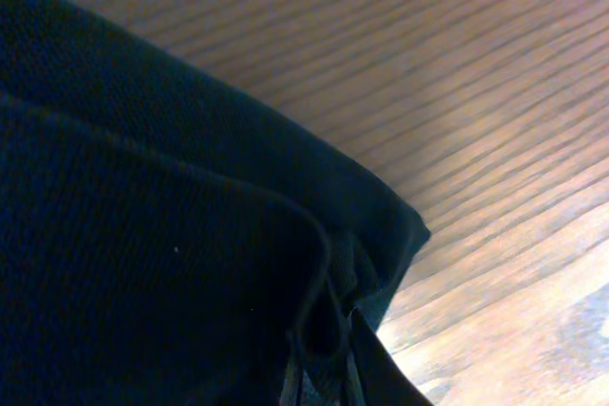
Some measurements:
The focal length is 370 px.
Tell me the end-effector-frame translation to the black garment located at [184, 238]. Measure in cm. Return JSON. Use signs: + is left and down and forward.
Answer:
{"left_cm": 3.4, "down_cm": -2.4, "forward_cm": 0.8}
